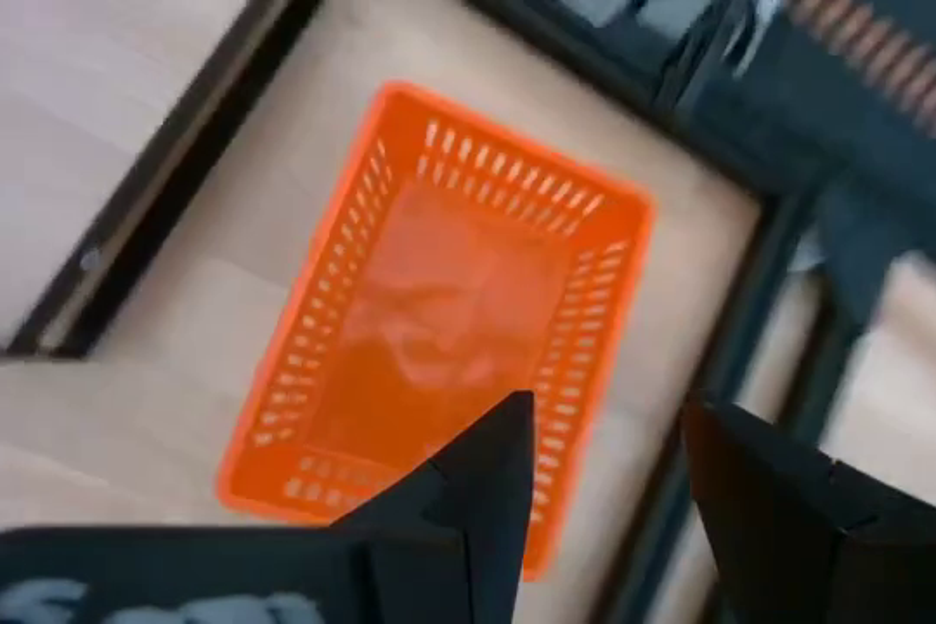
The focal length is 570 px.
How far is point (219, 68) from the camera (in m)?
0.193
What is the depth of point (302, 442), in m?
0.221
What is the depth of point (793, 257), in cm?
28.4
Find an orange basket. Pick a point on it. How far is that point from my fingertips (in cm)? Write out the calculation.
Where the fingertips would meet: pixel (608, 411), depth ≈ 10.9 cm
Orange basket: pixel (465, 286), depth ≈ 24.6 cm
Forward = object depth - fingertip depth = 24.6 - 10.9 = 13.7 cm
Right of the fingertips ≈ -4.9 cm
Down from the fingertips ≈ -3.1 cm
Total distance = √(forward² + right² + down²) = √(13.7² + (-4.9)² + (-3.1)²) = 14.9 cm
